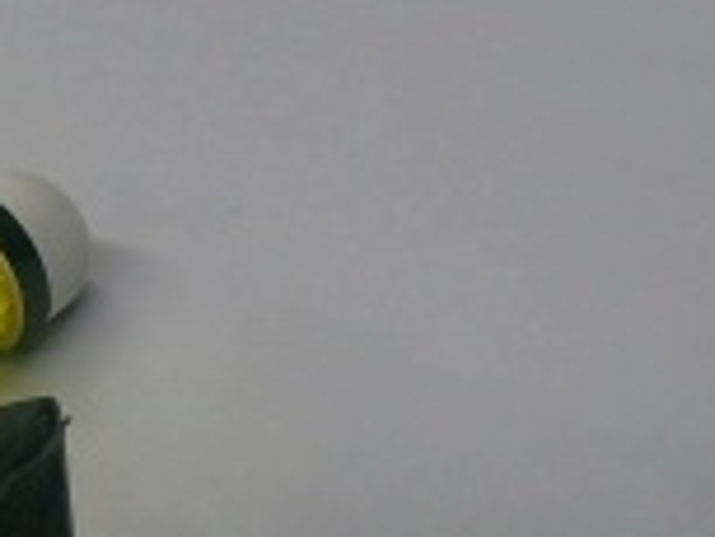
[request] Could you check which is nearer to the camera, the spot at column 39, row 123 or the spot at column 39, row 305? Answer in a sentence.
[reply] I'd say the spot at column 39, row 305.
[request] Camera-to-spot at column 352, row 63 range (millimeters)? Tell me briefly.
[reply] Maybe 223 millimetres.
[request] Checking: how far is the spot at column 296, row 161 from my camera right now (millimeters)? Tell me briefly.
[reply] Estimated at 201 millimetres.
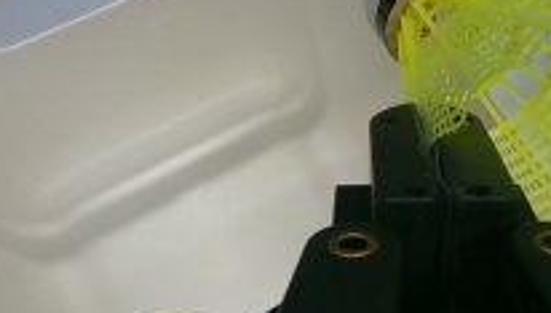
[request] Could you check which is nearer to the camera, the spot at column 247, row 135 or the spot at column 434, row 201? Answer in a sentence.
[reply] I'd say the spot at column 434, row 201.
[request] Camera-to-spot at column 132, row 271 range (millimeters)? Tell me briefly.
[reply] Maybe 298 millimetres.
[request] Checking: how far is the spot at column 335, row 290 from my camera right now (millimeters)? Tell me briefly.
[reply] Estimated at 70 millimetres.
